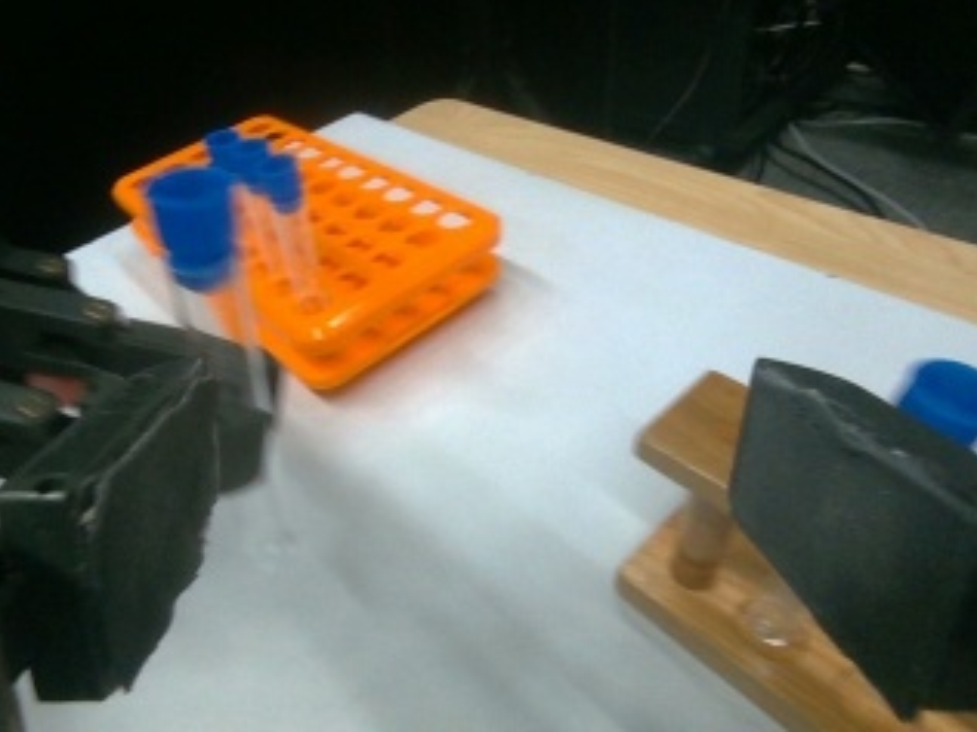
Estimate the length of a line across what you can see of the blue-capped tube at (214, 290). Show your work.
Actual size: about 1.5 cm
Endpoints: (170, 298), (246, 285)
Apparent size = sqrt((246 - 170)^2 + (298 - 285)^2) = 77 px
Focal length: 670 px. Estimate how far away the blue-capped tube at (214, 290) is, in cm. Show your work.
Depth = focal length * actual size / apparent size = 670 * 1.5 / 77 = 13.1 cm
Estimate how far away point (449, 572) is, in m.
0.250
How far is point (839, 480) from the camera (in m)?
0.071
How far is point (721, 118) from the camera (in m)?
1.461
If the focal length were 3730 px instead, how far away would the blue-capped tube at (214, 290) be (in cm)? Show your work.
Depth = focal length * actual size / apparent size = 3730 * 1.5 / 77 = 72.7 cm
